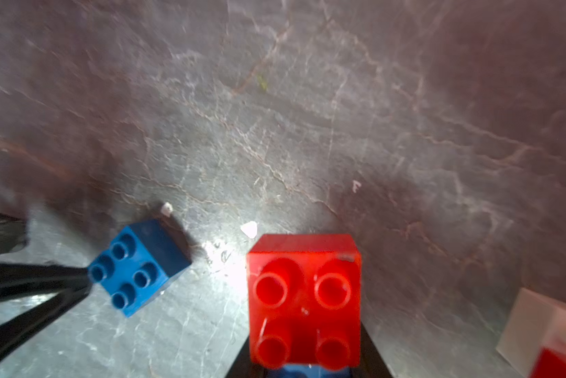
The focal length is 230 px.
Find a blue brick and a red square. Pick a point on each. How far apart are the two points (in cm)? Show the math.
Blue brick: at (142, 261), depth ≈ 11.2 cm
Red square: at (303, 270), depth ≈ 6.5 cm
Difference in the image plane ≈ 7.8 cm
Depth difference = 11.2 - 6.5 = 4.7 cm
Straight-line distance = √(difference in the image plane² + depth difference²) = √(7.8² + 4.7²) = 9.1 cm
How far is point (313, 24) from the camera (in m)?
0.113
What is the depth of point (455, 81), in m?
0.108
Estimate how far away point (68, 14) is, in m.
0.126
